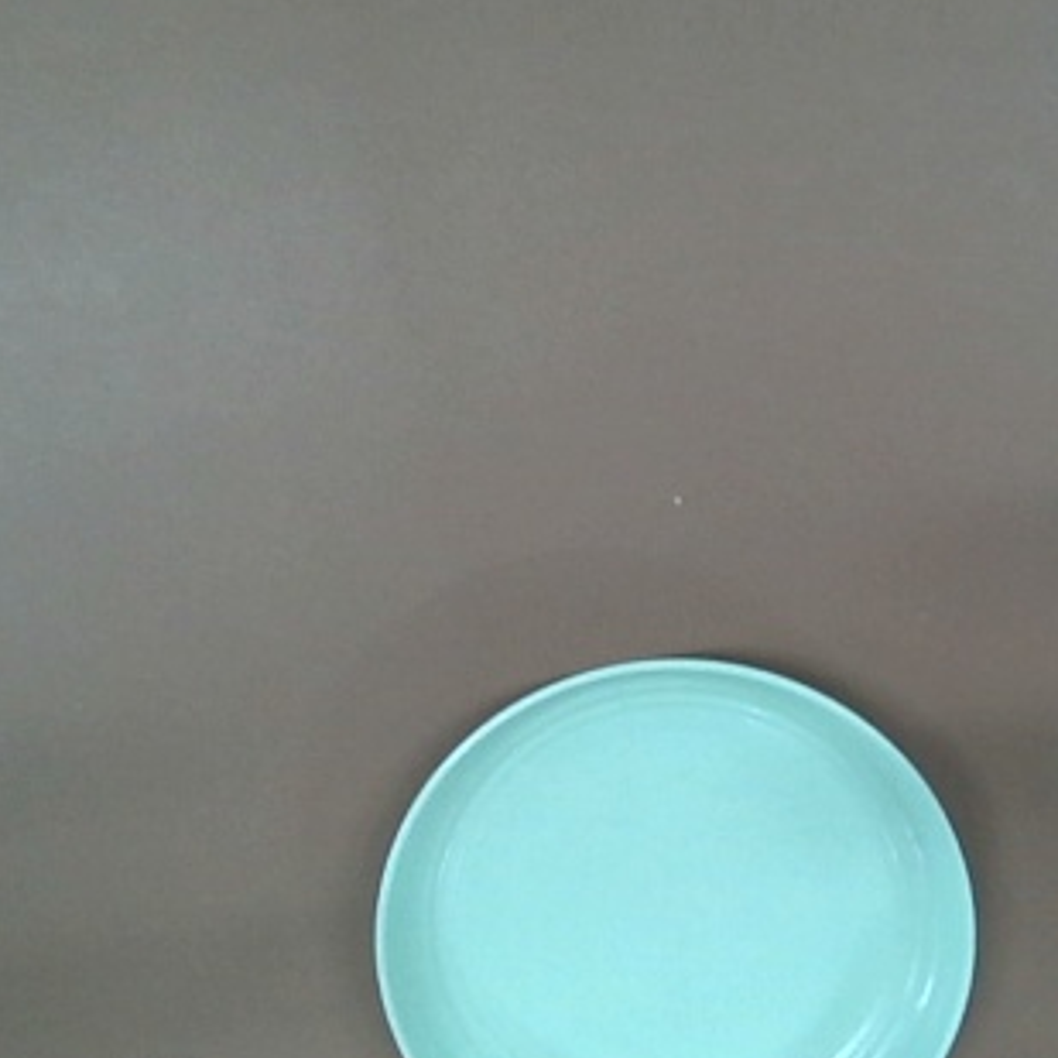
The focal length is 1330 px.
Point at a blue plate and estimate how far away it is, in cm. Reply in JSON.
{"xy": [672, 939], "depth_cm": 45.8}
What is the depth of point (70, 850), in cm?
45.5
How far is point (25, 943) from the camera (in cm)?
46.2
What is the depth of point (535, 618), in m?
0.438
